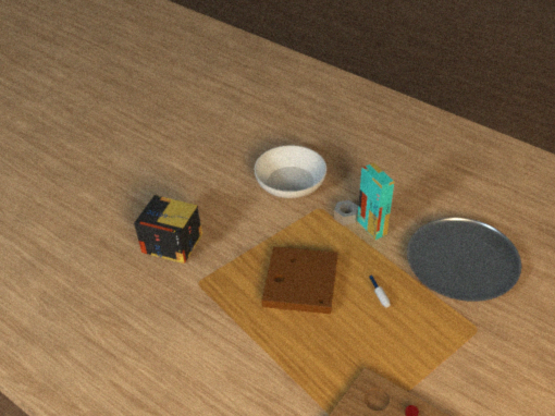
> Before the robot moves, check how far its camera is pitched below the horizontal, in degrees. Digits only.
43
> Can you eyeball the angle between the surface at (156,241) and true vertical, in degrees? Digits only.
0
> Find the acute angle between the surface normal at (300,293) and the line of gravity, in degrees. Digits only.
0
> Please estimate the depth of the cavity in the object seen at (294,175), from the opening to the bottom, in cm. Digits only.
3.2
